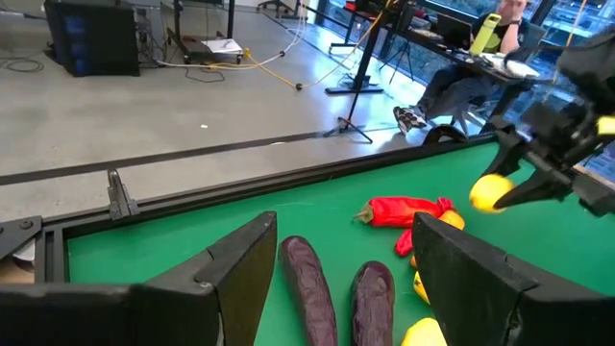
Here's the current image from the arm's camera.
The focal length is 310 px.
Suppose someone exchanges the positions of the red pepper near (387,211) and the lemon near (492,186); where would the lemon sit relative to the red pepper near (387,211) in the photo, right or left?
Left.

If this image were projected onto a see-through screen, is the lemon on the right or left for viewers on the projector's side?
Right.

Suppose the gripper grabbed at its current spot and missed the red pepper near (387,211); from the camera's view, was the red pepper near (387,211) to the left or right of the miss?
Right.

